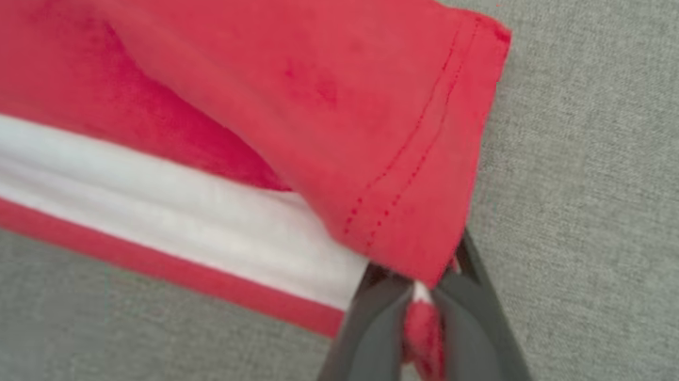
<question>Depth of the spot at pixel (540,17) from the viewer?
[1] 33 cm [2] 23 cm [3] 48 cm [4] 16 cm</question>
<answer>4</answer>
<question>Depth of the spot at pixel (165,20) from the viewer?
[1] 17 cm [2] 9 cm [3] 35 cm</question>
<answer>1</answer>
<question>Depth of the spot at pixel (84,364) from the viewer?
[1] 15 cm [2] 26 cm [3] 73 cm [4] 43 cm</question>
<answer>1</answer>
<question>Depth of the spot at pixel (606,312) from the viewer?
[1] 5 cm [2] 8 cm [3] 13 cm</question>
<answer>3</answer>
